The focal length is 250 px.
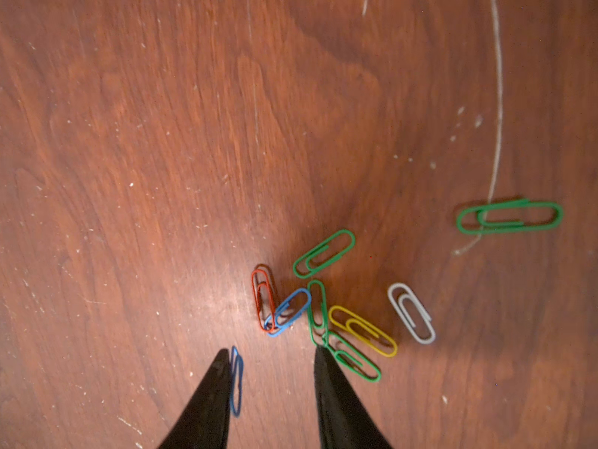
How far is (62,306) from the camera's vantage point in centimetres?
13.9

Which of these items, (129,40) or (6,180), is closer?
(129,40)

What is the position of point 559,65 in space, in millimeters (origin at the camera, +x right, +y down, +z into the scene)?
(72, -41, 77)

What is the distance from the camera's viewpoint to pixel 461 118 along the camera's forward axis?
0.083m

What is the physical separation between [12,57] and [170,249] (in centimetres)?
11.2

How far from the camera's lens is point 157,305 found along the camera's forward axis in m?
0.125

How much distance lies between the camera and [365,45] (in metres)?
0.082

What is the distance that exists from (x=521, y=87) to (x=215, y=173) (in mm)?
103

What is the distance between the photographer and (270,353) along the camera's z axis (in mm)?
119

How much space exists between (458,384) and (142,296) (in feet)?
0.484

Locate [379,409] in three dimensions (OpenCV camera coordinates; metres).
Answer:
(0.034, 0.076, 0.116)

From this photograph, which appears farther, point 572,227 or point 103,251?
point 103,251

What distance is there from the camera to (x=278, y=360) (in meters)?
0.119

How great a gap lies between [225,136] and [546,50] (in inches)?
3.97

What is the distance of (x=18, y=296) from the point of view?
0.145 meters

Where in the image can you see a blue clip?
(237,381)

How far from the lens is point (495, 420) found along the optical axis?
10.8 cm
